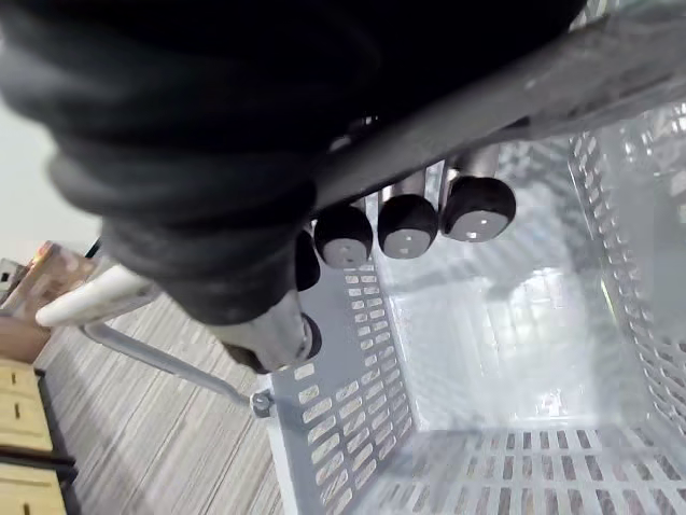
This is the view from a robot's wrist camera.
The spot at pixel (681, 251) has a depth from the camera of 15.0 cm.
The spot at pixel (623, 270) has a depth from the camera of 27.0 cm.
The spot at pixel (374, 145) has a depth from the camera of 6.5 cm.
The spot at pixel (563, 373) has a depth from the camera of 30.6 cm.
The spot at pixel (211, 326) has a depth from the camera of 7.2 cm.
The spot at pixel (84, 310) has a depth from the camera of 11.1 cm.
